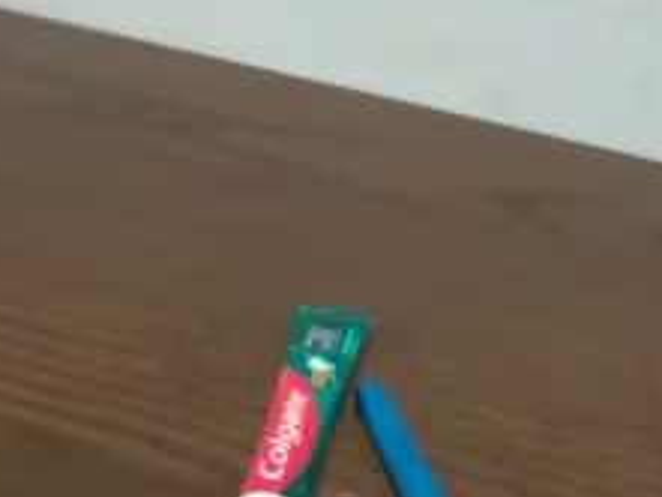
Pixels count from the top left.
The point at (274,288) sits 43.5 cm from the camera.
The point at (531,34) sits 58.0 cm from the camera.
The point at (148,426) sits 35.5 cm from the camera.
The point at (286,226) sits 48.0 cm from the camera.
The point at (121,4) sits 65.3 cm from the camera.
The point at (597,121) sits 59.4 cm from the camera.
